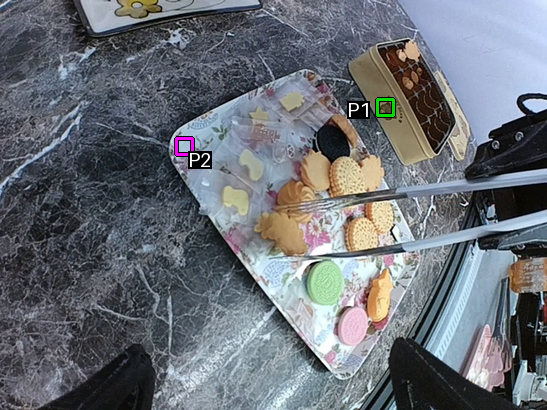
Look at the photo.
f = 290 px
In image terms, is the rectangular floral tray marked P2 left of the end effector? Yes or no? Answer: Yes
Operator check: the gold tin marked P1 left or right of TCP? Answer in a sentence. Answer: Relative to the gripper, the gold tin marked P1 is on the right.
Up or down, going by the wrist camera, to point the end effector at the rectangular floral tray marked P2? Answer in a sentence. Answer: To point right at the rectangular floral tray marked P2, the image-frame shift for the gripper is up.
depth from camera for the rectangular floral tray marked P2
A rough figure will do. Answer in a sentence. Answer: The camera depth at the rectangular floral tray marked P2 is 23 cm.
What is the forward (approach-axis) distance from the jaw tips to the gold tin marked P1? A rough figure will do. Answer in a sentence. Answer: Looking down the gripper's axis, the fingertips are behind the gold tin marked P1 by 34 cm.
